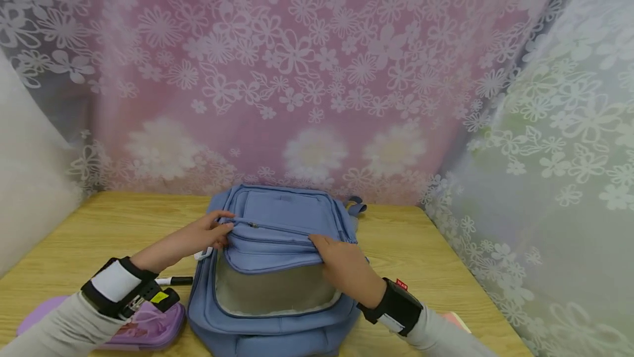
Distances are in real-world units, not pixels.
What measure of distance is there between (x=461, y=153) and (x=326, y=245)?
0.532 metres

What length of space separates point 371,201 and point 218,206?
1.600ft

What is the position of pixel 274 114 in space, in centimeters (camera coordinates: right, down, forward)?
(-8.9, -16.7, 55.8)

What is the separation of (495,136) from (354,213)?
15.94 inches

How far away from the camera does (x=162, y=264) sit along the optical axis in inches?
12.67

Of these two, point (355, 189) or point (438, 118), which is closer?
point (438, 118)

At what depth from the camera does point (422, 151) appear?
0.692m

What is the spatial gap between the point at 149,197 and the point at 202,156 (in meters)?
0.220

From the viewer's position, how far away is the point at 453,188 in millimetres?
689

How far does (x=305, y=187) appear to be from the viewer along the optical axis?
2.436 ft

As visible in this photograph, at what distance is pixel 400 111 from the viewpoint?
594 mm

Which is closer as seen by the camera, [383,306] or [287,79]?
[383,306]

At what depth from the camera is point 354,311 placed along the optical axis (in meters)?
0.419

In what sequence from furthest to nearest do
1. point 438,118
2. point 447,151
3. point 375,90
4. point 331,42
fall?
point 447,151, point 438,118, point 375,90, point 331,42

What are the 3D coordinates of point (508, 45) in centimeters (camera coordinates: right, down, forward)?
(41.2, -30.8, 50.0)

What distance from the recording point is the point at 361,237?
2.229 feet

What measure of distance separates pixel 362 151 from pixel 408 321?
46.2cm

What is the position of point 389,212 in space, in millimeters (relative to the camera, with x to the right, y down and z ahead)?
(262, 125, 810)

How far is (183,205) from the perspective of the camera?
0.666m

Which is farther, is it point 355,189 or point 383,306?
point 355,189

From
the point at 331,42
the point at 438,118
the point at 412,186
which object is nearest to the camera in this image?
the point at 331,42

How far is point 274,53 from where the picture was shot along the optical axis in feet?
1.565

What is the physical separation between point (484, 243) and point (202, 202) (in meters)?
0.756
